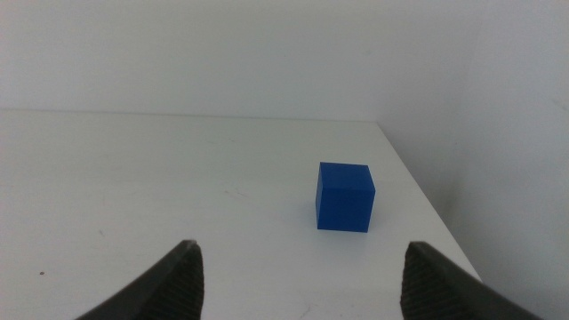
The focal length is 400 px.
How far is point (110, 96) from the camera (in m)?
0.62
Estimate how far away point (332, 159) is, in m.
0.53
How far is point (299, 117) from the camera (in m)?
0.65
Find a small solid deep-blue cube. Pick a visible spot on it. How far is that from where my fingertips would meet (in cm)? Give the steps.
Where the fingertips would meet: pixel (303, 270), depth ≈ 11.9 cm
Small solid deep-blue cube: pixel (347, 189), depth ≈ 36.8 cm
Forward = object depth - fingertip depth = 36.8 - 11.9 = 24.9 cm
Right of the fingertips ≈ 5.5 cm
Down from the fingertips ≈ -0.7 cm
Total distance = √(forward² + right² + down²) = √(24.9² + 5.5² + (-0.7)²) = 25.5 cm
